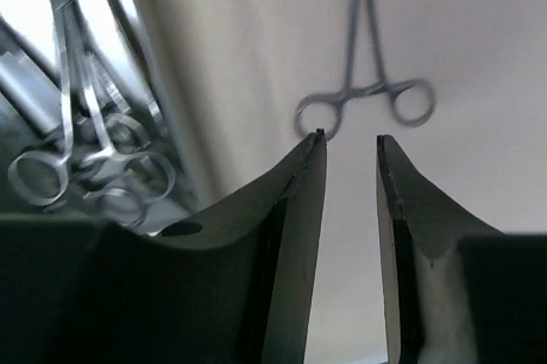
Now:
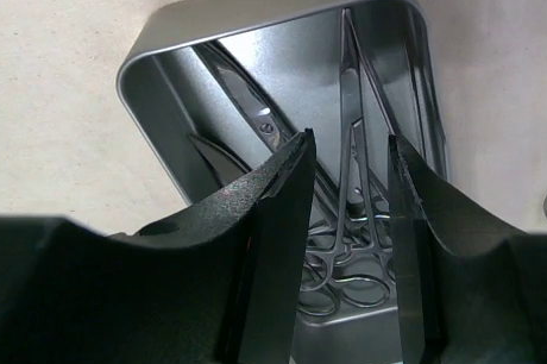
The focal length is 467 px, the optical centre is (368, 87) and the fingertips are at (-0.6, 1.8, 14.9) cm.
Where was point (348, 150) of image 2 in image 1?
[65, 38]
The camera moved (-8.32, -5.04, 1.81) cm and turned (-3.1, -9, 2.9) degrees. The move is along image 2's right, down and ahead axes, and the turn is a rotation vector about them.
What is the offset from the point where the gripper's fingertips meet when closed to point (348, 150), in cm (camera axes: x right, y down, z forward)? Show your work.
Same point in image 1: (65, 38)
Lens distortion: small
With the camera's turn undone = (65, 38) rotated by (3.1, 9, -2.9) degrees = (156, 30)
Shift in x = 156 - 348 = -192 px
Pixels from centre = 156 - 368 = -212 px
Depth = (focal length * move right - pixels from centre * move ahead) / shift = (467 * (-8.32) - (-212) * 1.81) / (-192) = (-3885.44 - (-383.72)) / (-192) = -3501.72 / (-192) = 18.2 cm
Right of the camera = (x - centre x) * depth / focal length = (348 - 368) * 18.2 / 467 = -0.8 cm
Down from the camera = (y - centre y) * depth / focal length = (150 - 87) * 18.2 / 467 = 2.5 cm
From the fingertips = (right, down, depth) - fingertips = (-0.8, 2.5, 18.2) - (-0.6, 1.8, 14.9) = (-0.2, 0.7, 3.3) cm
Would closing now pinch that exact spot? no
